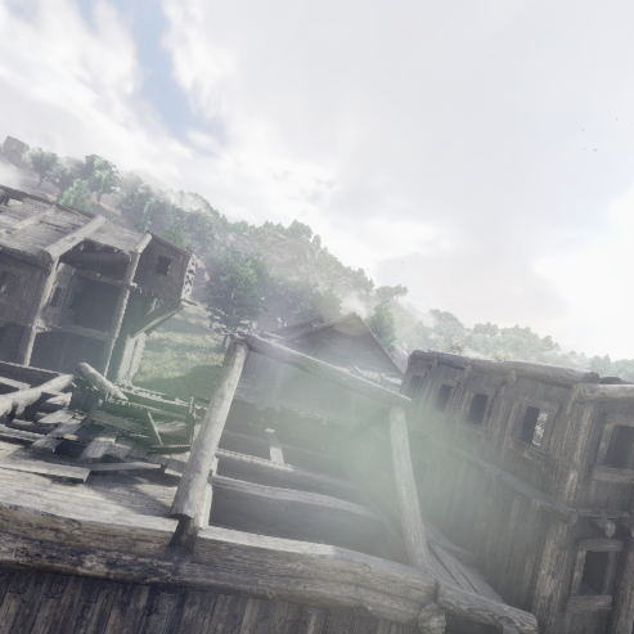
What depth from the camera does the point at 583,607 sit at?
8152 millimetres

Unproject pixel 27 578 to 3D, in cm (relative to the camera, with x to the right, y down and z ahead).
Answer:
(-413, 379, 610)

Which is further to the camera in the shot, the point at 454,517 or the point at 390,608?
the point at 454,517

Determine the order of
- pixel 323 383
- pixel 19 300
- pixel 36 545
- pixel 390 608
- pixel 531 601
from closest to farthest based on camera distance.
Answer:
pixel 36 545 < pixel 390 608 < pixel 531 601 < pixel 19 300 < pixel 323 383

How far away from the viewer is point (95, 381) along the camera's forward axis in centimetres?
1387

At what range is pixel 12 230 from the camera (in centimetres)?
1909

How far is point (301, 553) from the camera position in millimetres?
6760

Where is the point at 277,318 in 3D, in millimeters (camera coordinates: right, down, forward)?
(-6414, 553, 70479)

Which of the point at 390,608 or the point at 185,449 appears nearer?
the point at 390,608

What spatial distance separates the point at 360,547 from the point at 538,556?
392cm

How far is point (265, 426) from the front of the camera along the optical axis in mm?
14925

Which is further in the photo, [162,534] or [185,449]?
[185,449]

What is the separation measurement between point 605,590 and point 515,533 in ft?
7.10

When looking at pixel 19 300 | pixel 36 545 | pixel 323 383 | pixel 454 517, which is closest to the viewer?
pixel 36 545

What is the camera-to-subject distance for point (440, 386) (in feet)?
47.1

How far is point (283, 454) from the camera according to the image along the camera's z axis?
1316 centimetres

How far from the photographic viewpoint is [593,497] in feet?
27.8

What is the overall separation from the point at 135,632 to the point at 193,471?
243cm

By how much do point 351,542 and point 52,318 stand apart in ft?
58.5

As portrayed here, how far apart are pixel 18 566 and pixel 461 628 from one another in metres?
9.65

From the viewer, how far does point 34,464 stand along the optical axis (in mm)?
7516

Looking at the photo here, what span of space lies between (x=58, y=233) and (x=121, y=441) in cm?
1517

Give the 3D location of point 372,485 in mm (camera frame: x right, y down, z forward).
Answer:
(1549, 4657, 10952)
